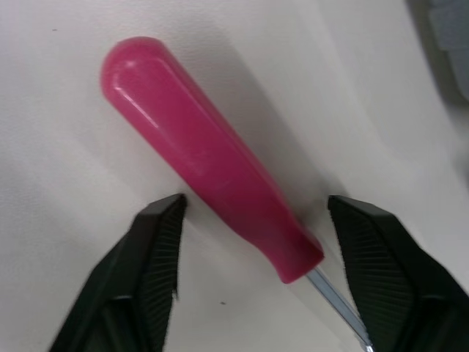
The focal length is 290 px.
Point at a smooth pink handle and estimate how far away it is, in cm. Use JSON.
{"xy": [145, 82], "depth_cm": 7.0}
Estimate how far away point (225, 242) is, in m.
0.10
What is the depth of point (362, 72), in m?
0.09
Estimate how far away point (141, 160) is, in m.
0.09
